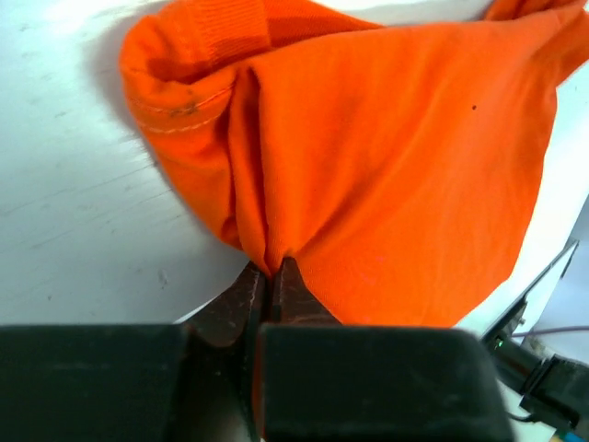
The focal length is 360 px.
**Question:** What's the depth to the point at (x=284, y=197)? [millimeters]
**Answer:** 116mm

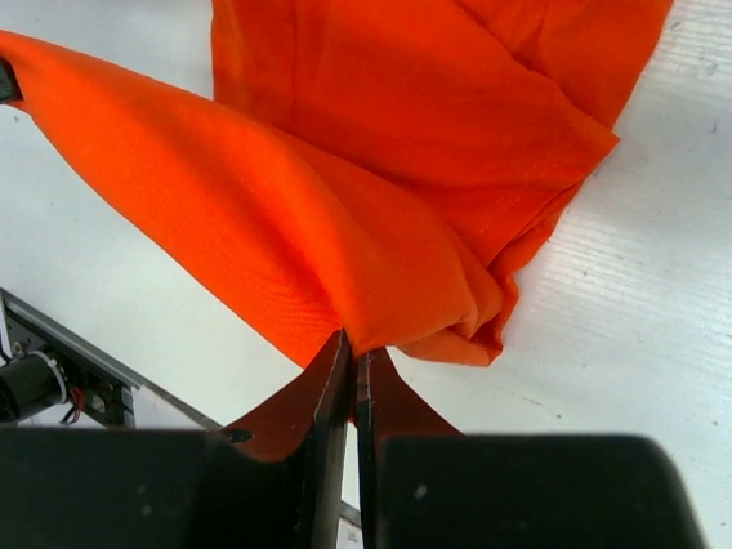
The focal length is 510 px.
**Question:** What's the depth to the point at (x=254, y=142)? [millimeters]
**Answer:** 164mm

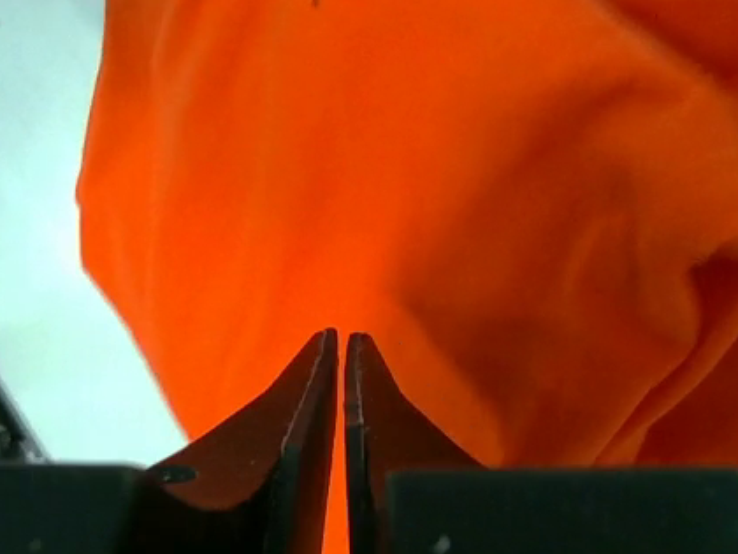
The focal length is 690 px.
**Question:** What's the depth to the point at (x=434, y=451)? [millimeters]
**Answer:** 85mm

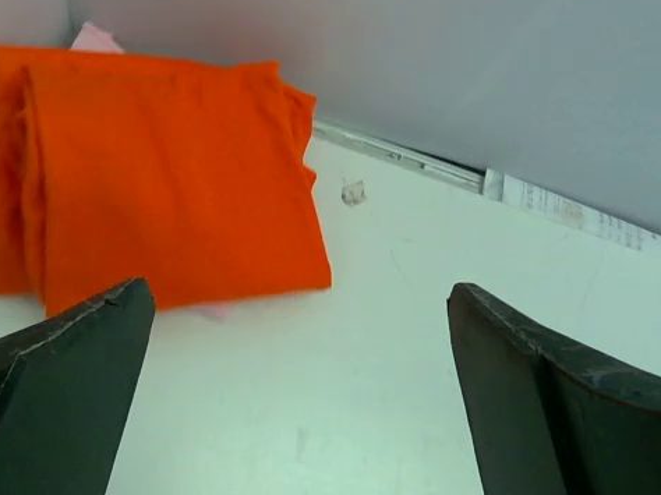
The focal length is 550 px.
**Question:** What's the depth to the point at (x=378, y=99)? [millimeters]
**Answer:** 541mm

